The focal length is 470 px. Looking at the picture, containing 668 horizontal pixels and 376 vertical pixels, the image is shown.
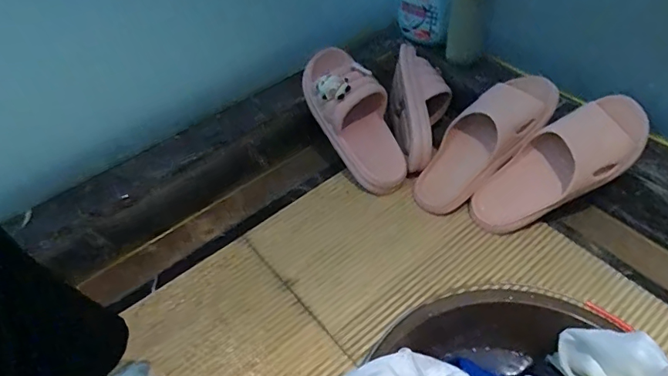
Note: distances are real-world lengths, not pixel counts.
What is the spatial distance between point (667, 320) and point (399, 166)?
408 millimetres

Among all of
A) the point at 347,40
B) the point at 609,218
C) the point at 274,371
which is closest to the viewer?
the point at 274,371

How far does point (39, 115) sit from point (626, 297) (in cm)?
76.5

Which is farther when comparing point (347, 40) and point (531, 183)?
point (347, 40)

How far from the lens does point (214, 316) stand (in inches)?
24.49

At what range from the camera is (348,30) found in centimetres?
79.6

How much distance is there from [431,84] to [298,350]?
0.459m

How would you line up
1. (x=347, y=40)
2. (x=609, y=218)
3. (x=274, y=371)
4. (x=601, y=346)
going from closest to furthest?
(x=601, y=346) → (x=274, y=371) → (x=609, y=218) → (x=347, y=40)

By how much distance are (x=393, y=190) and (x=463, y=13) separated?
312 mm

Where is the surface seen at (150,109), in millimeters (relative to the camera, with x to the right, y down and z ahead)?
(-253, -108, 652)

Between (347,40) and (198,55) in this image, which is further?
(347,40)

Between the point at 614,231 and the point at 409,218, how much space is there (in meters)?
0.279

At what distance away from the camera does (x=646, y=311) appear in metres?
0.616

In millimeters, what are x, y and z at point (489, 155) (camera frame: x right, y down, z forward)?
(229, -48, 695)

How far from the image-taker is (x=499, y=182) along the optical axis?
68.3 centimetres

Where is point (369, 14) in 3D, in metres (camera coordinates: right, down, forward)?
(0.060, -0.292, 0.791)

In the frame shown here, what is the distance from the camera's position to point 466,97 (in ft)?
2.778

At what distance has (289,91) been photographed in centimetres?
75.6

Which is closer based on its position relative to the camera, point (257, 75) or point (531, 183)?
point (531, 183)

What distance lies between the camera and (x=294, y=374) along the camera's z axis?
56.7 cm

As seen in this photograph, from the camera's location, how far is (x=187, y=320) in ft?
2.040

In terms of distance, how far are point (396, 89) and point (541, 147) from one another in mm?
269

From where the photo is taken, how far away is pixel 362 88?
0.701m
